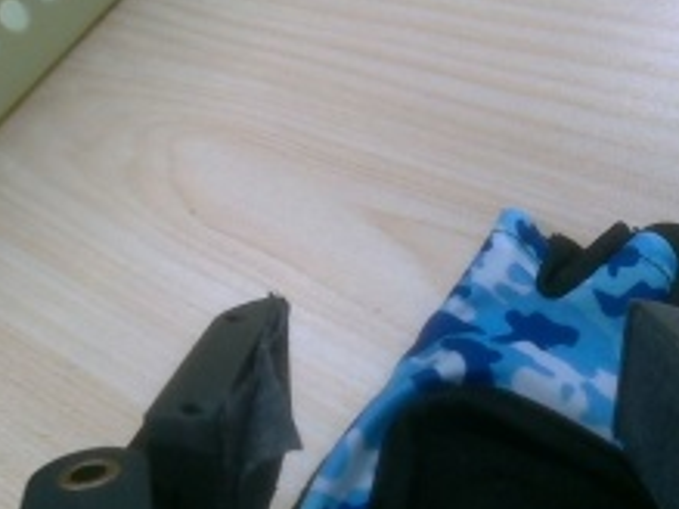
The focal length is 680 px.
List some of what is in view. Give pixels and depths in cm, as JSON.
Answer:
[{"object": "blue camouflage glove", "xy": [544, 395], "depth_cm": 12.5}]

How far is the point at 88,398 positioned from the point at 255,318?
0.305ft

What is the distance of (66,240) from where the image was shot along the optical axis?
198mm

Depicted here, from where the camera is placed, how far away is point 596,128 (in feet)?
0.56

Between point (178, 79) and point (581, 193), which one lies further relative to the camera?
point (178, 79)

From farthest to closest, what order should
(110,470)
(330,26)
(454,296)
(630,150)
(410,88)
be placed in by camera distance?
(330,26)
(410,88)
(630,150)
(454,296)
(110,470)

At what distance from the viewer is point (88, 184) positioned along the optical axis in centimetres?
20.8

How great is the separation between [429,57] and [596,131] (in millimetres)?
56

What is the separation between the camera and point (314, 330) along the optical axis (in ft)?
0.53

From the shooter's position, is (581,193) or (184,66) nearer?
(581,193)

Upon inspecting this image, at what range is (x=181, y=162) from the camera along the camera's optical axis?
20.3 cm

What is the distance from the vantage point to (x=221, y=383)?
0.08 meters

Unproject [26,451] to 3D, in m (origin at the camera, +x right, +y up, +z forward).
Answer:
(-0.075, -0.047, 0.164)

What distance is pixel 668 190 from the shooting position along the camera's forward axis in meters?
0.16

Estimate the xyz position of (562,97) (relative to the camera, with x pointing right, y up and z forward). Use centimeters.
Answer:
(6.0, 4.2, 18.0)

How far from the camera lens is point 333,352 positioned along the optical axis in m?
0.16

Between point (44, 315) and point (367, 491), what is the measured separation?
0.361 ft

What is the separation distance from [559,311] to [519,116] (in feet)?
0.22
